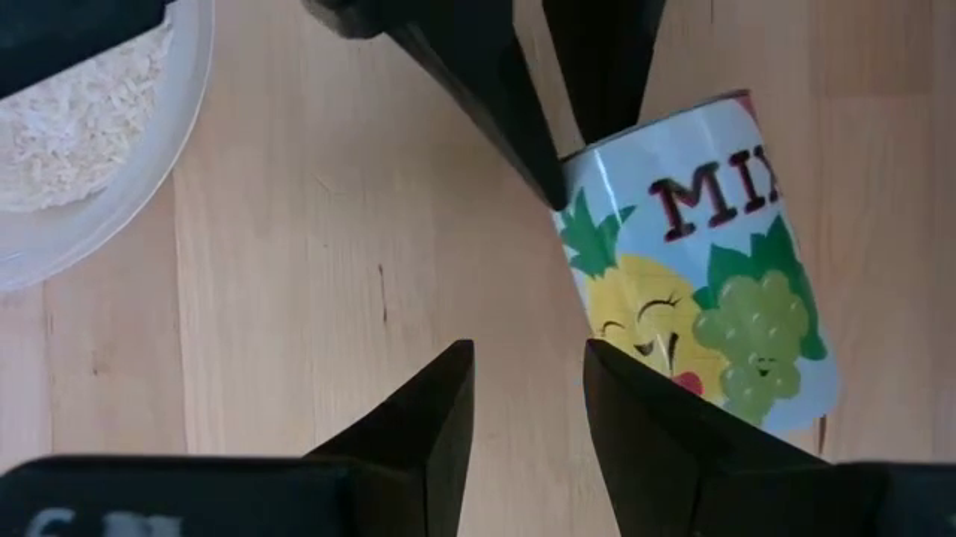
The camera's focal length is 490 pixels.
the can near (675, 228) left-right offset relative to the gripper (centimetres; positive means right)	3.8
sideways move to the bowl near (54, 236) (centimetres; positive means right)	-15.7
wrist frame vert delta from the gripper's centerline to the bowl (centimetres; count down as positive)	-1.1
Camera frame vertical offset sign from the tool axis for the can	up
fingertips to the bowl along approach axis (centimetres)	6.1
